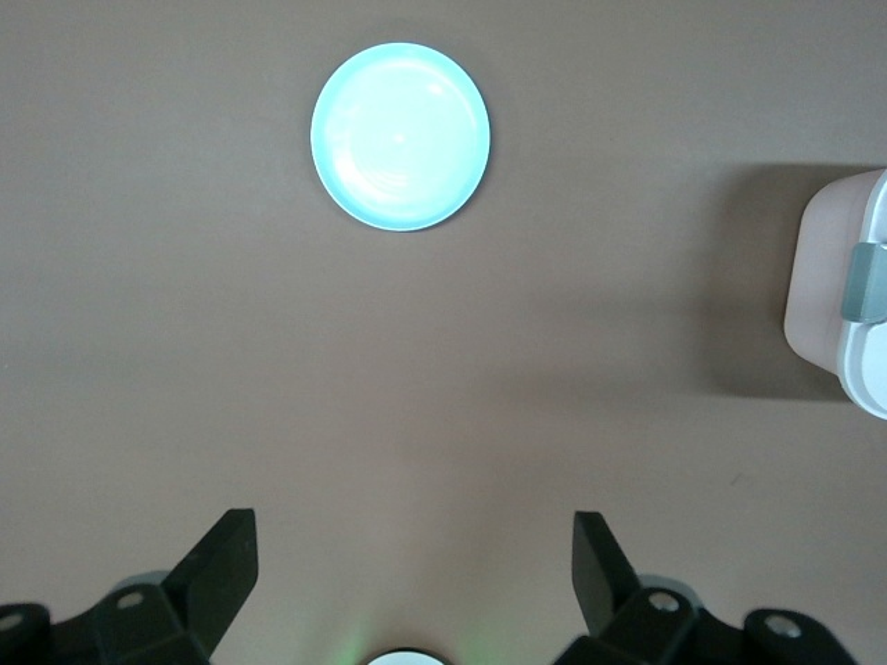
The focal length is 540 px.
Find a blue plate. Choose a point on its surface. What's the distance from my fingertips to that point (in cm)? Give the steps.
Where the fingertips would meet: pixel (414, 541), depth ≈ 16.4 cm
Blue plate: pixel (402, 121), depth ≈ 56.1 cm
Ahead = object depth − fingertip depth = 56.1 − 16.4 = 39.7 cm
Right of the fingertips ≈ -3.7 cm
Down from the fingertips ≈ -29.0 cm
Total distance = √(ahead² + right² + down²) = √(39.7² + (-3.7)² + (-29.0)²) = 49.3 cm
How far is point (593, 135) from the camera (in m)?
0.564
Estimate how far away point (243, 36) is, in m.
0.554
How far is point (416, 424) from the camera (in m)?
0.637
